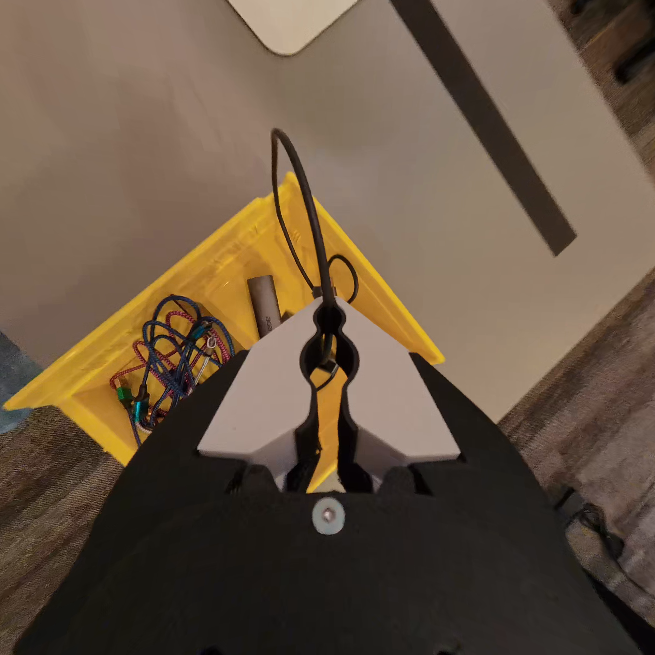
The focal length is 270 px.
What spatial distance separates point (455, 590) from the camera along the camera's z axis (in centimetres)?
4.1

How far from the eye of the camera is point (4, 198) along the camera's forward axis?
0.914 feet

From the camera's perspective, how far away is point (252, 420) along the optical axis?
71 millimetres

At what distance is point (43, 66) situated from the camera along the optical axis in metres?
0.278

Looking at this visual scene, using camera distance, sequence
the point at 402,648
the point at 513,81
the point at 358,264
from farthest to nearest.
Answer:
the point at 513,81 > the point at 358,264 > the point at 402,648

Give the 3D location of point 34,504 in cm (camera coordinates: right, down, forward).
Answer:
(-97.3, 58.8, 91.4)

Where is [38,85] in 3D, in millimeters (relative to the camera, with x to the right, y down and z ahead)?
(-293, -245, 278)

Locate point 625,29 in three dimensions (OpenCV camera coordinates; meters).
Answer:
(1.250, -1.253, 1.154)

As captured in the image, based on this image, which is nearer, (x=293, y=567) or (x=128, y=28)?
(x=293, y=567)

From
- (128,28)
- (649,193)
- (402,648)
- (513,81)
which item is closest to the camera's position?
(402,648)

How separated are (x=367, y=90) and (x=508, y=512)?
0.425 m

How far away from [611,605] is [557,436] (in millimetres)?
545

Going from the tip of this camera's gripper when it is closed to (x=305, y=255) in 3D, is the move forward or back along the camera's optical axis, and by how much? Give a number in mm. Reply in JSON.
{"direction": "forward", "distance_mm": 173}

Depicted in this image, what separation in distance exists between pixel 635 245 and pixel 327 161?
462 millimetres

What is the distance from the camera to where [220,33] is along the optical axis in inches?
11.90

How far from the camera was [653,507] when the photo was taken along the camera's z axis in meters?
1.336

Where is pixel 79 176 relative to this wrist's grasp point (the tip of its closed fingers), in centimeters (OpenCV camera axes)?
(-26.1, -14.3, 13.6)

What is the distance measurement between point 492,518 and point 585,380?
5.385ft

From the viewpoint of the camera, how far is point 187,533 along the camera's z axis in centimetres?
4.7

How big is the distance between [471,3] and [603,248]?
36.7 cm

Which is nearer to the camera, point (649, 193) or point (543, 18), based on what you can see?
point (543, 18)

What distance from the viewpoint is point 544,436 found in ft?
3.984

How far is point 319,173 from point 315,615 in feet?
1.199

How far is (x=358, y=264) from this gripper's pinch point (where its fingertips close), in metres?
0.104

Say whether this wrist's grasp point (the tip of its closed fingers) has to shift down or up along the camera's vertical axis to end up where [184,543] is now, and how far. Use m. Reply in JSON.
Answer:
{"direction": "down", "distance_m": 0.051}

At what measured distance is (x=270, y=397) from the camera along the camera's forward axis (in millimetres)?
78
